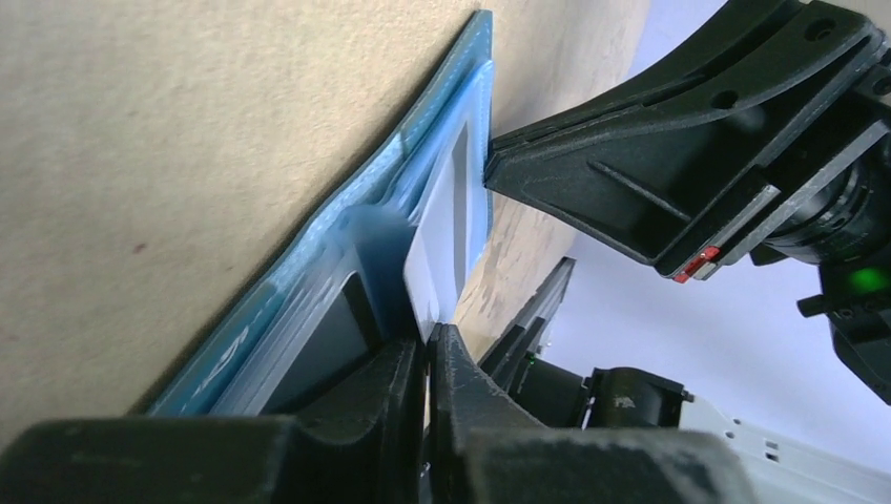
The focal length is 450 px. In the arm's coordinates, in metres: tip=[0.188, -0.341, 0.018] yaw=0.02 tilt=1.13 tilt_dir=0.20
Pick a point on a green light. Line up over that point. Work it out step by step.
Green light: pixel (870, 280)
Where the gripper would land: (395, 316)
Gap right in the image ~ 0.140 m
Gap up in the image ~ -0.029 m (as if seen from straight overhead; perspective puts the point's pixel above the landing spot)
Image right, in the arm's axes = (cos(yaw), sin(yaw)) = (cos(0.02), sin(0.02)) = (1.000, 0.020)
Image up, in the arm's axes = (-sin(yaw), cos(yaw)) = (-0.020, 1.000)
Move = gap right * image right + gap up * image up = 0.140 * (1.000, 0.020) + (-0.029) * (-0.020, 1.000) = (0.141, -0.026) m
New position = tip + move = (0.188, -0.341) + (0.141, -0.026) = (0.329, -0.367) m
Length of the move = sqrt(0.141**2 + (-0.026)**2) = 0.143 m
Lined up to begin with (within 0.02 m)? 0.143 >= 0.02, so no
